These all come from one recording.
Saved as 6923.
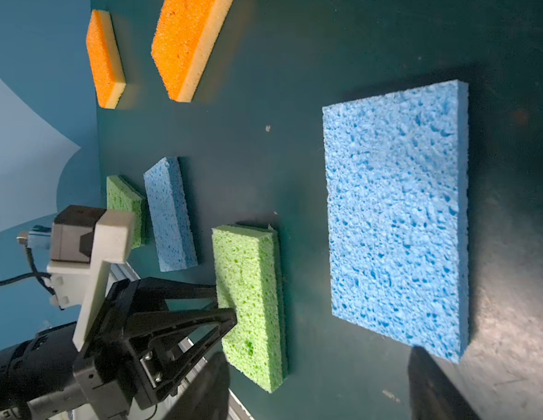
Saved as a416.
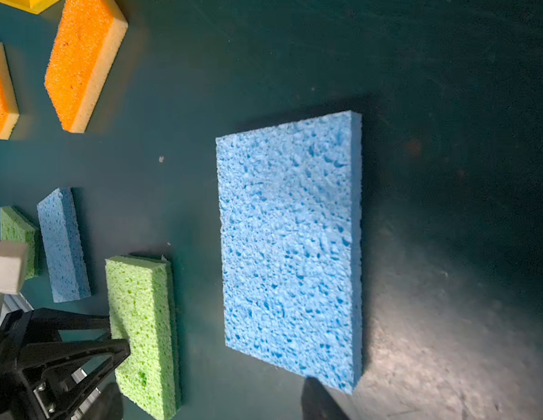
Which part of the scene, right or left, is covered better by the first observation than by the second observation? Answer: left
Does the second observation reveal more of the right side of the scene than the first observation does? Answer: yes
